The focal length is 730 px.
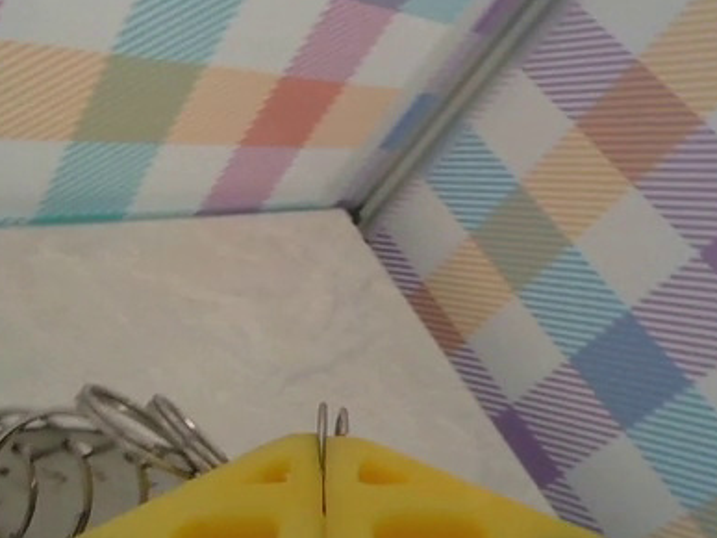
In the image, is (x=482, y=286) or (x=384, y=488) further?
(x=482, y=286)

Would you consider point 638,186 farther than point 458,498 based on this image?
Yes

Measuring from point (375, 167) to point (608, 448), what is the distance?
40.1 cm

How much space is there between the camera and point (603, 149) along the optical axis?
2.442 ft

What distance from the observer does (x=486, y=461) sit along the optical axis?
2.391 feet

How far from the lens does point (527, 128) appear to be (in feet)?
2.604

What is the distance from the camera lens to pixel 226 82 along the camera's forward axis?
23.88 inches

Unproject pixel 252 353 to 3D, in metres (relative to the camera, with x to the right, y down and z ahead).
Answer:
(-0.092, 0.073, 0.638)

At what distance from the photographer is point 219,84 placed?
60.4 cm

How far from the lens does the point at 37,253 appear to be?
571mm

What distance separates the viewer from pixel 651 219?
72.2 cm

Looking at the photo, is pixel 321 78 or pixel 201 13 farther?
pixel 321 78

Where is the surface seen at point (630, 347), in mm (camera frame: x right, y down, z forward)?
(271, 77, 750)

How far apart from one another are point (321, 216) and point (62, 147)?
0.343m

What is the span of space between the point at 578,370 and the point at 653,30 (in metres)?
0.351

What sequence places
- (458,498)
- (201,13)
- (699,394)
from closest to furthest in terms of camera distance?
(458,498), (201,13), (699,394)

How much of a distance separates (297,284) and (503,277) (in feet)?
0.801

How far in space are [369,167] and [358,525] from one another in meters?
0.824

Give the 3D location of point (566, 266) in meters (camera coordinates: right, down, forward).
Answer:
(0.219, -0.004, 0.784)

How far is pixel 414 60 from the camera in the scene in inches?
29.25

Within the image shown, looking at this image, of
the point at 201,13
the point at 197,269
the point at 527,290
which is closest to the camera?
the point at 201,13

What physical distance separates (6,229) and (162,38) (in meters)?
0.200

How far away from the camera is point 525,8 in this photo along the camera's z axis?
0.752m
